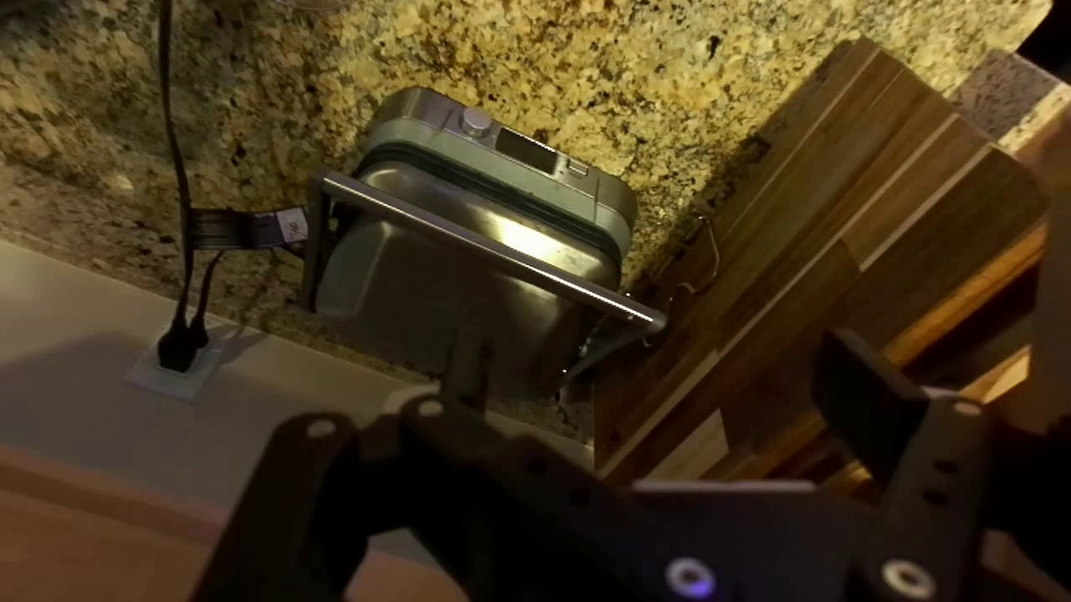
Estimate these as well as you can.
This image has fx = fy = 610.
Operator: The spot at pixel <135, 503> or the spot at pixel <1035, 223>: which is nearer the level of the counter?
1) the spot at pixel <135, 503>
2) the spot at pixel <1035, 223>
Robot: 2
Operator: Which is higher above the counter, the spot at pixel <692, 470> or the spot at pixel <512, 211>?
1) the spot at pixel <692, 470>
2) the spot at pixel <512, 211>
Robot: 1
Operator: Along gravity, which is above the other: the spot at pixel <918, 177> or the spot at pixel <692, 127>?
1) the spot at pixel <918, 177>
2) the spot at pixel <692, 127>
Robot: 1
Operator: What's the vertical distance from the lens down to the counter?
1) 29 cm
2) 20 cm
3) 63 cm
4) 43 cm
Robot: 3
